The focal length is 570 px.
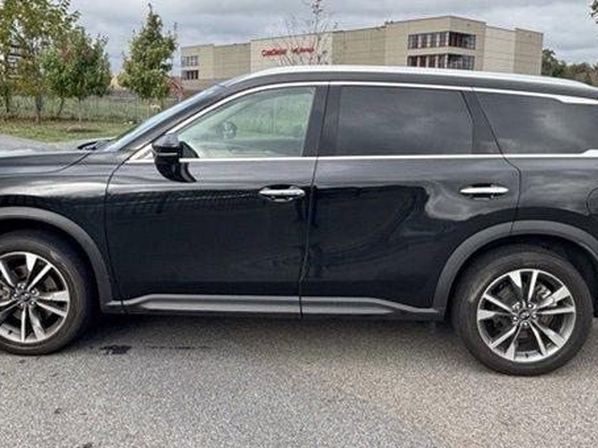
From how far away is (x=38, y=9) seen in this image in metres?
26.4

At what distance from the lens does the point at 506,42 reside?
73161 mm

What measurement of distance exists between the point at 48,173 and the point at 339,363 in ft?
6.92

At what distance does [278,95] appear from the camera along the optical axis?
3.43 meters

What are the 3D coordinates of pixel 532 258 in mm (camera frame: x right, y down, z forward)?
(1365, 203, 3338)

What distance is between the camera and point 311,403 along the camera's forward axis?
3.07 meters

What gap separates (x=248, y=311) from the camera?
3433 mm

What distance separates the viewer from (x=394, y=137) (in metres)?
3.37

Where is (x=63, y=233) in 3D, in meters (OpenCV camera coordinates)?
(-1.44, 0.06, 3.49)

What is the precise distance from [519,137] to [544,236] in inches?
23.7

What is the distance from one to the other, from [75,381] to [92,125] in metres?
24.3

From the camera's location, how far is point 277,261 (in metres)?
3.38

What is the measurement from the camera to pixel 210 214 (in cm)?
334

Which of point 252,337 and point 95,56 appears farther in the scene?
point 95,56

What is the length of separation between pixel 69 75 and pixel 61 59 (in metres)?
0.79

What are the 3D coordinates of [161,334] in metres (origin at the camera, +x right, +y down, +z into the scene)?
(-0.94, 0.75, 3.93)

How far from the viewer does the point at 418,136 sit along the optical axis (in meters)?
3.38

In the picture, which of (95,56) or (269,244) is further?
(95,56)

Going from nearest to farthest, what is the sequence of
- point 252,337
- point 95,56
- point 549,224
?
1. point 549,224
2. point 252,337
3. point 95,56

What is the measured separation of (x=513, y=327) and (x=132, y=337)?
2433 mm

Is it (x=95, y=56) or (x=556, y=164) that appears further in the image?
(x=95, y=56)

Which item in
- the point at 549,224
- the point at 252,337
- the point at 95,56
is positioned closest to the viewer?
the point at 549,224

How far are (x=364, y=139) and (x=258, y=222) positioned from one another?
792mm
